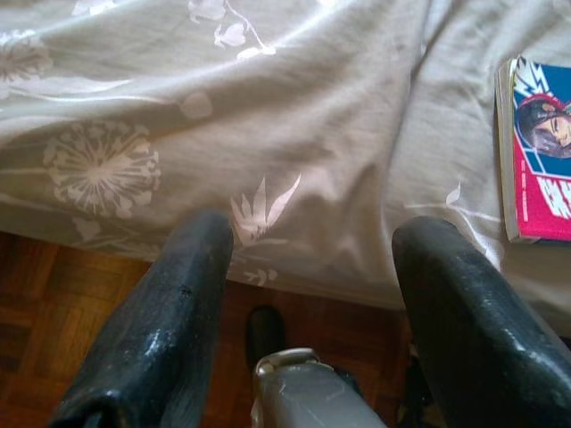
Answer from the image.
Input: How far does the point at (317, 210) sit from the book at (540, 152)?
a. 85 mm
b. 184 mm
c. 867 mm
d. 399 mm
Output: b.
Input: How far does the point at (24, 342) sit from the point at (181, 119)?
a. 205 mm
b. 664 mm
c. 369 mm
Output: b.
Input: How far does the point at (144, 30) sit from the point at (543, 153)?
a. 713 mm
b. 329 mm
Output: b.
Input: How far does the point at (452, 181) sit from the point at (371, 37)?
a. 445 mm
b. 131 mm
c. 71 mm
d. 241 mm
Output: b.
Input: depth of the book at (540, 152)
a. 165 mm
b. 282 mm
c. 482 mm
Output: b.
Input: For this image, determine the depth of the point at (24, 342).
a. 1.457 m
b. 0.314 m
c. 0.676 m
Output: c.
